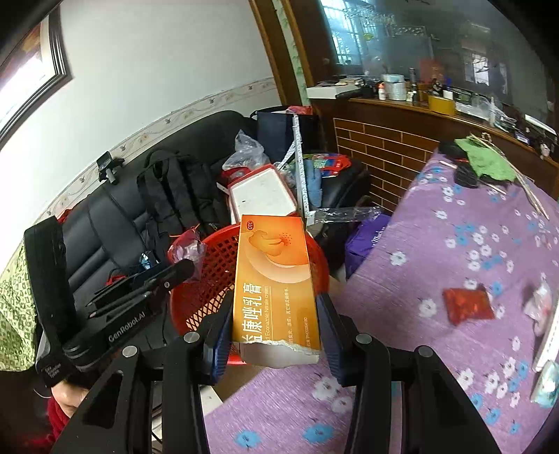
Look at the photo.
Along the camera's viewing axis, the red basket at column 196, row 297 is 298 millimeters out.
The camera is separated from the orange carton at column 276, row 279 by 121 millimeters.
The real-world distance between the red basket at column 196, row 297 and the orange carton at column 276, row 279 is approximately 222 millimeters.
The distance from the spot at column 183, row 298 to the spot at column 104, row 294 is 125 millimeters.
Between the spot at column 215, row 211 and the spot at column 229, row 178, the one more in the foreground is the spot at column 215, row 211.
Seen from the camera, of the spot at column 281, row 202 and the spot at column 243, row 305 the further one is the spot at column 281, row 202.
